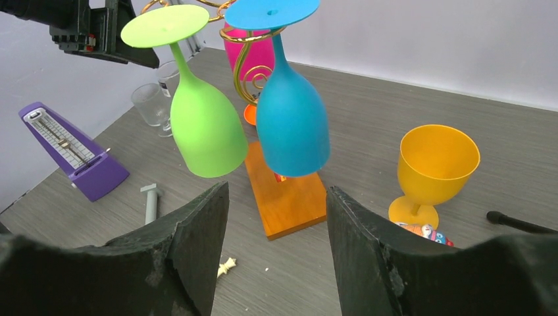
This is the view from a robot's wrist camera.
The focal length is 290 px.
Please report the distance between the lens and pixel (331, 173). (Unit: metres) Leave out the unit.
0.535

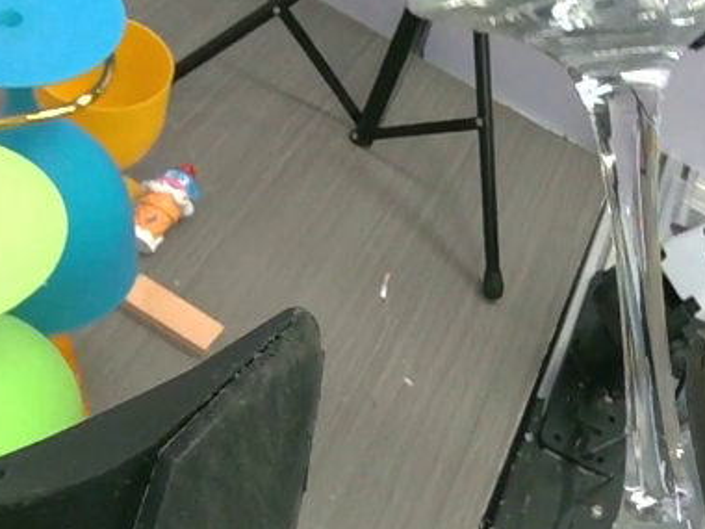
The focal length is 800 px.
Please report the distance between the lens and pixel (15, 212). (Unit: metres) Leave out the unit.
0.269

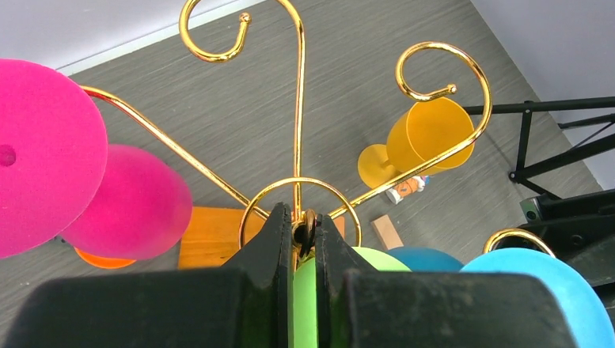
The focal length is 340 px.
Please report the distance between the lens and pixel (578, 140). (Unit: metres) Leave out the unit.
0.608

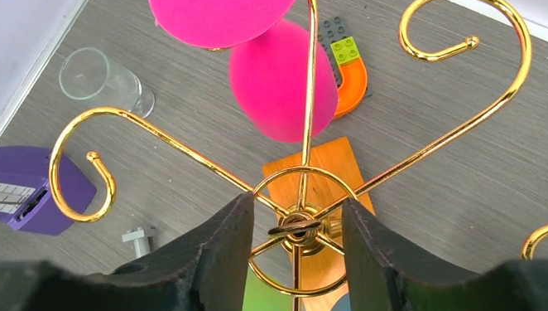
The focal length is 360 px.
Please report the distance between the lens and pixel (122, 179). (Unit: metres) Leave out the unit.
0.543

